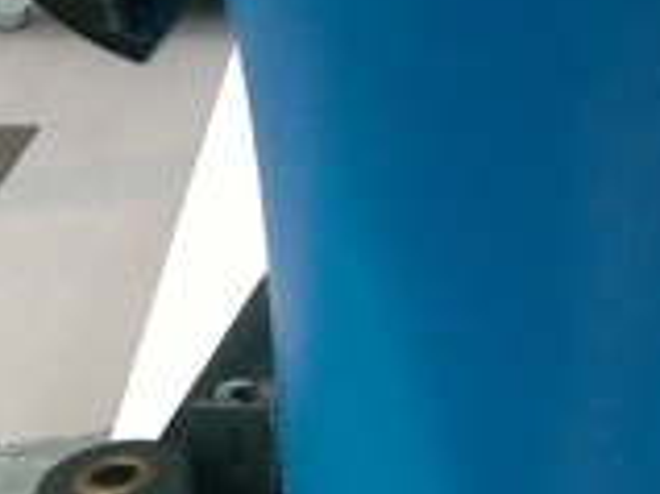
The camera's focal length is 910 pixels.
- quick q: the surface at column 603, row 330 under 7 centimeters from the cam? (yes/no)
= Yes.
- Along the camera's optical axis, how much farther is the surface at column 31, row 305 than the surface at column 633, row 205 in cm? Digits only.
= 133.2
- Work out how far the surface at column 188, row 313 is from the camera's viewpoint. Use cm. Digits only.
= 29.9
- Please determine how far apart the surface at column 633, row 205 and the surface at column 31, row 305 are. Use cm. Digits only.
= 140.4
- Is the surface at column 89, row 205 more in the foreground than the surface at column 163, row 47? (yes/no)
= Yes.
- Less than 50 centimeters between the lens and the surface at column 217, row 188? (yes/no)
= Yes.
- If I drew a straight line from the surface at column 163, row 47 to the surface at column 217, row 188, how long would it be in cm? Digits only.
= 174.2
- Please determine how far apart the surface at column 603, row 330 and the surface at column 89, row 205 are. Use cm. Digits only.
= 156.6
